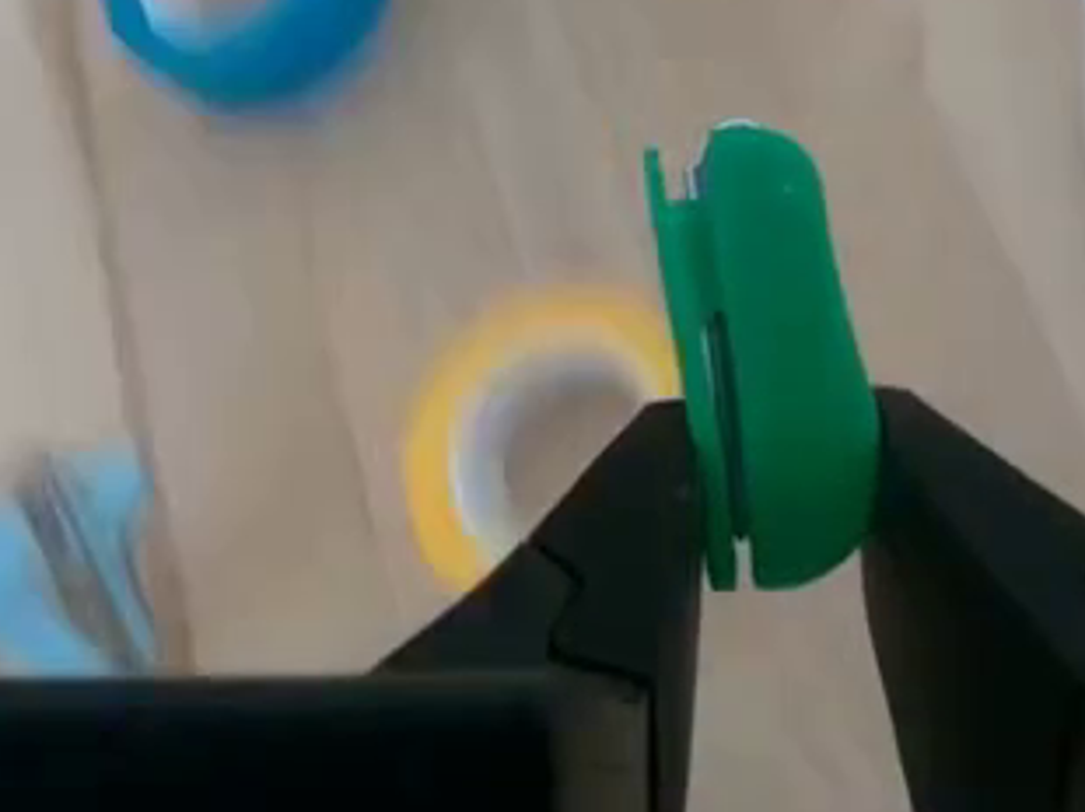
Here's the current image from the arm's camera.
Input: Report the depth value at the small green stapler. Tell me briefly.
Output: It's roughly 91 millimeters from the lens.
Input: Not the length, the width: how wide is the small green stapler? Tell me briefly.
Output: About 14 millimeters.
